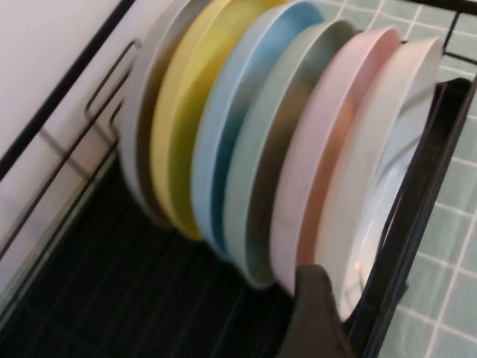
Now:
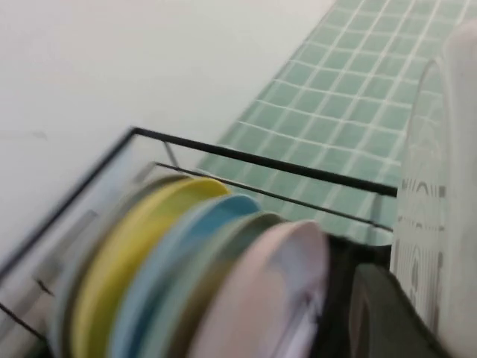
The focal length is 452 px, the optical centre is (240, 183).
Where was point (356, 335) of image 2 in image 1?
on the gripper
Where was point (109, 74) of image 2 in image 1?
out of view
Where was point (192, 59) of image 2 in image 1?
out of view
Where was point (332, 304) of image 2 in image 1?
hidden
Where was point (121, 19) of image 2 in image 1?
out of view
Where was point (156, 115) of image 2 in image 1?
out of view
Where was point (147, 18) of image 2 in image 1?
out of view
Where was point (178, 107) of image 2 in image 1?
out of view
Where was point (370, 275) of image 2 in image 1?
on the gripper
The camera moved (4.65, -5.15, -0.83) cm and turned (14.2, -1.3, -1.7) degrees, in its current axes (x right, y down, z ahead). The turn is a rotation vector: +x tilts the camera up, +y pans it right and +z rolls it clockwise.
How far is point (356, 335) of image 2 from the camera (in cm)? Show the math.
Match in image 1: it moves with the camera, so can't triangulate
Depth: about 10.8 cm
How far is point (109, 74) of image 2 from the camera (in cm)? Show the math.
Match in image 1: out of view, so can't triangulate
Depth: about 49.0 cm
